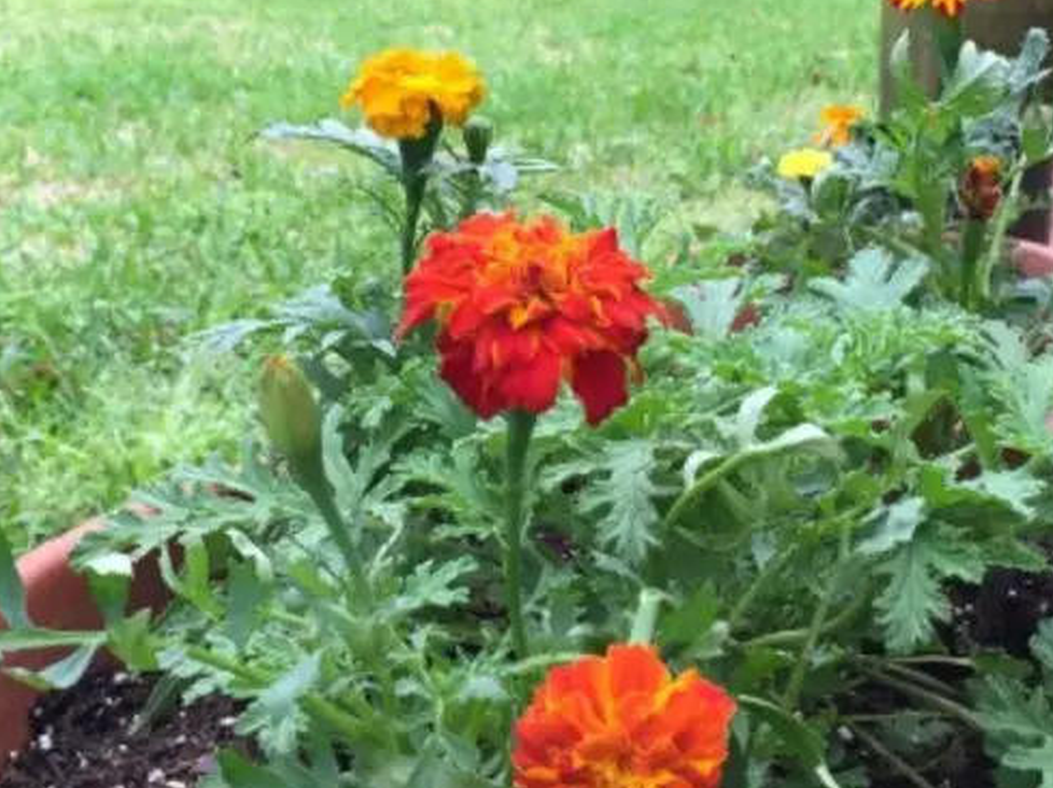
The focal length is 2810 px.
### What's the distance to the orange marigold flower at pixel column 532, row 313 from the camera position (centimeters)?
Estimated at 62.6cm.

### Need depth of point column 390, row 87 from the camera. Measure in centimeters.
About 74.7cm from the camera.

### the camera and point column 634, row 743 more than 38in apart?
no

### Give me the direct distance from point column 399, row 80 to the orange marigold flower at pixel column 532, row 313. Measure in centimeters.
The distance is about 14.3cm.

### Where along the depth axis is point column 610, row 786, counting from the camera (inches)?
Approximately 24.1in.

